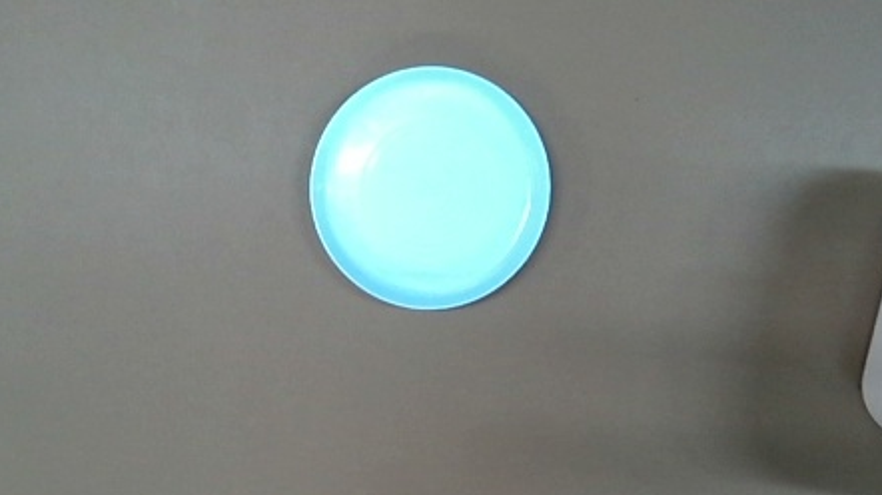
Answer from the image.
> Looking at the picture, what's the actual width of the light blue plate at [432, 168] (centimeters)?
Maybe 18.5 cm.
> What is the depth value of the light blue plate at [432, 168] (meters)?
It's roughly 0.605 m from the lens.
